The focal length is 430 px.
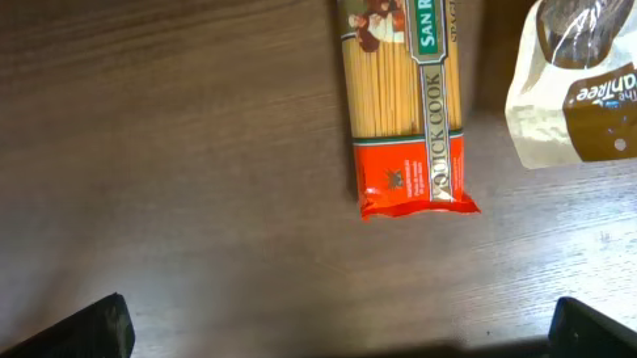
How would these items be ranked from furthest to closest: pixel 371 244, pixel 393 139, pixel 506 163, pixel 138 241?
pixel 138 241 > pixel 371 244 > pixel 506 163 > pixel 393 139

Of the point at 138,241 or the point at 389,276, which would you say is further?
the point at 138,241

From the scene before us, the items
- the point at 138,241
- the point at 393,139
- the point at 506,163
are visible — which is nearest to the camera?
the point at 393,139

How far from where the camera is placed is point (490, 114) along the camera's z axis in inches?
12.61

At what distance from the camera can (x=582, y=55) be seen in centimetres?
26.7

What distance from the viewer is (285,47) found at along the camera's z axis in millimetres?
336

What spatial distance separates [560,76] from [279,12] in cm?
21.1

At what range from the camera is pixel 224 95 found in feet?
1.16

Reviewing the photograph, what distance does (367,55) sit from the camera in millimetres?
295

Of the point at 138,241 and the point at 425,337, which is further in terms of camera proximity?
the point at 138,241

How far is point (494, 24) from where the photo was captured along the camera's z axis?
30.6 centimetres

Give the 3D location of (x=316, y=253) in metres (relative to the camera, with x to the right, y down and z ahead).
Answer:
(-0.001, 0.064, 0.369)

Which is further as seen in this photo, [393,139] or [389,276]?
[389,276]

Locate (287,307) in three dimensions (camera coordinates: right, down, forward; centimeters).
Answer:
(-2.7, 11.4, 38.5)

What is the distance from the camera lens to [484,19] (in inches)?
12.06

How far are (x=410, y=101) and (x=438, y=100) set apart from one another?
1.9 cm

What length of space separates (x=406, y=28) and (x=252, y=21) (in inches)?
4.96

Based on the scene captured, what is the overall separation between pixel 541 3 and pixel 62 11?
37.4cm

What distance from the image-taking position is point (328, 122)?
343 millimetres

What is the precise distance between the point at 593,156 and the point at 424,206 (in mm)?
122

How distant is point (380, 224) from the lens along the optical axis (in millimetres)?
354

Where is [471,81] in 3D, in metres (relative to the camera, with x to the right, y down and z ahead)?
(0.118, -0.075, 0.318)

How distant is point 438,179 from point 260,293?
0.624 feet
